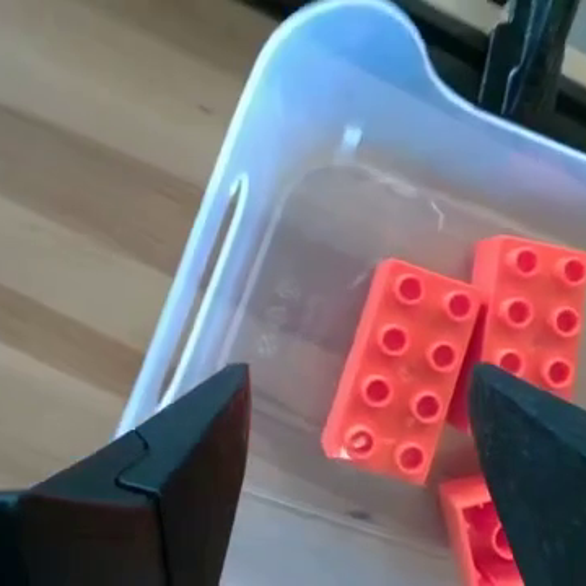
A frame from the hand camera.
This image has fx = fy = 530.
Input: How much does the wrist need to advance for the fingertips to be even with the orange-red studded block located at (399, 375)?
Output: Roughly 4.8 centimetres.
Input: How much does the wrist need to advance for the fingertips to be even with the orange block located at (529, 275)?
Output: Roughly 6.2 centimetres.
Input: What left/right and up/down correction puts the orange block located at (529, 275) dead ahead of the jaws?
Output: Translate 5.7 centimetres right and 0.3 centimetres up.
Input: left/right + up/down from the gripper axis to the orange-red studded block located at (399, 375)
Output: The gripper should go 1.5 centimetres right and 2.5 centimetres down.
